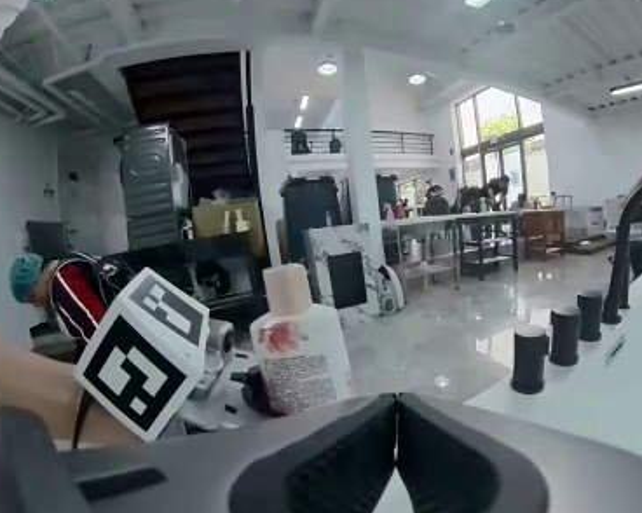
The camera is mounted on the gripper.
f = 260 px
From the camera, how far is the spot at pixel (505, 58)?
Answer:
Roughly 259.1 cm
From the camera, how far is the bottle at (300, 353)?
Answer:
Roughly 17.5 cm
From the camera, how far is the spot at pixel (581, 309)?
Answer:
Roughly 30.3 cm
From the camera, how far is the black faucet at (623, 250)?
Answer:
Roughly 30.0 cm
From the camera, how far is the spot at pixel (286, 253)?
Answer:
Roughly 289.7 cm
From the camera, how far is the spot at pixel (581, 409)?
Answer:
Roughly 19.1 cm
